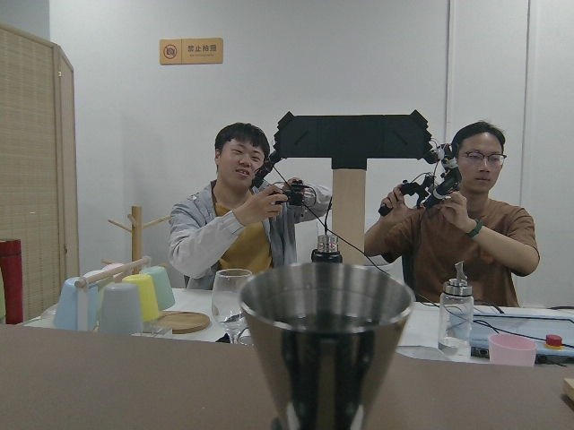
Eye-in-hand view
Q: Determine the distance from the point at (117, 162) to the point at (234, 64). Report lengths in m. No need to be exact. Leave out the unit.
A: 1.0
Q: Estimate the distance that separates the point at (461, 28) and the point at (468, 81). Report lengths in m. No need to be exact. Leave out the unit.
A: 0.3
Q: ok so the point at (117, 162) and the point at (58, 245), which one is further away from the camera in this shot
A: point at (117, 162)
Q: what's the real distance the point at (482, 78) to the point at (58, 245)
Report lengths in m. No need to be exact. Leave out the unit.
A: 2.4
